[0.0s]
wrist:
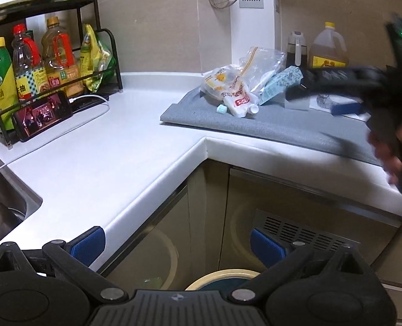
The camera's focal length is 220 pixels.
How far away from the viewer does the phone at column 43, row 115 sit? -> 45.3 cm, roughly.
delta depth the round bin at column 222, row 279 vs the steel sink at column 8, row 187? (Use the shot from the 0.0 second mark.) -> The round bin at column 222, row 279 sits 22.9 cm further back.
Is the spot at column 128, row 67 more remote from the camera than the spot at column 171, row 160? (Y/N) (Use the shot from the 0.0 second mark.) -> Y.
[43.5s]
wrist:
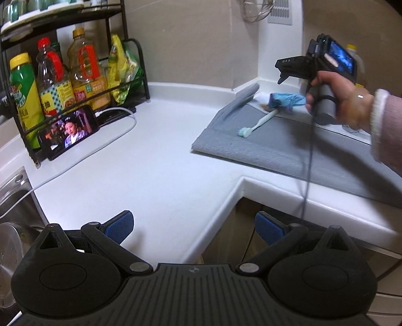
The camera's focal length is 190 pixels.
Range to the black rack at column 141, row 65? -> Looks like 49.8 cm.
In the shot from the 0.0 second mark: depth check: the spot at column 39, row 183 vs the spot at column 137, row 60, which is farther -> It would be the spot at column 137, row 60.
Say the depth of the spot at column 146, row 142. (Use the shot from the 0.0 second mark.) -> Depth: 37.1 cm.
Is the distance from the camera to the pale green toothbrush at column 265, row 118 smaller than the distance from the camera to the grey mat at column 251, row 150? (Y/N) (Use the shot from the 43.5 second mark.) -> N.
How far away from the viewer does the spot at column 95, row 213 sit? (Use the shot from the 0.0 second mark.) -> Roughly 23.0 cm from the viewpoint.
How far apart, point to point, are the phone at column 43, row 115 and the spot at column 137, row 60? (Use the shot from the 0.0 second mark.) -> About 33.2 cm.
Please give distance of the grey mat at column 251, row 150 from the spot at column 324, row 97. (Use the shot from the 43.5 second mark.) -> approx 16.0 cm
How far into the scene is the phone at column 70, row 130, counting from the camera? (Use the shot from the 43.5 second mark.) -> 38.1 cm, roughly.
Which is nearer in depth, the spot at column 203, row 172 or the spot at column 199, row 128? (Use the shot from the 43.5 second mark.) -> Going with the spot at column 203, row 172.
